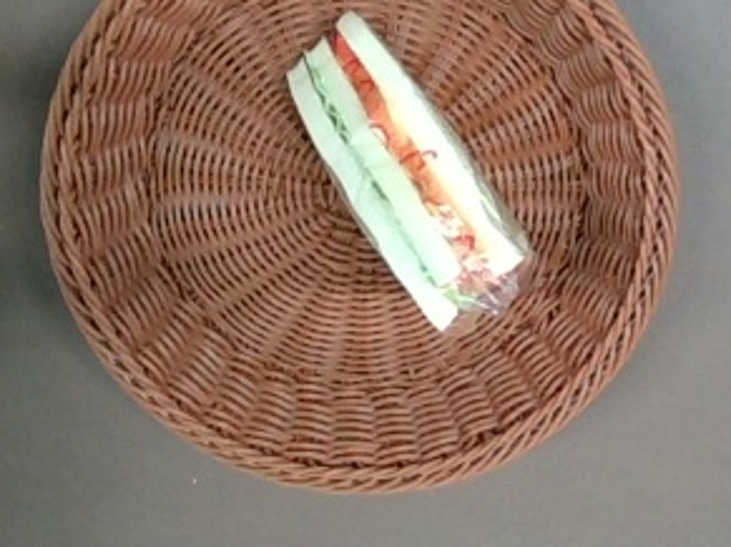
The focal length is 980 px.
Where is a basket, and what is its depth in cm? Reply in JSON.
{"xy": [177, 274], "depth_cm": 49.8}
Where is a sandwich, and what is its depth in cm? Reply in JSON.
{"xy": [403, 169], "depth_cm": 40.2}
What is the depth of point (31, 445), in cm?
53.8
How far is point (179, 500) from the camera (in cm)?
55.2
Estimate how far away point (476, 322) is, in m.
0.512
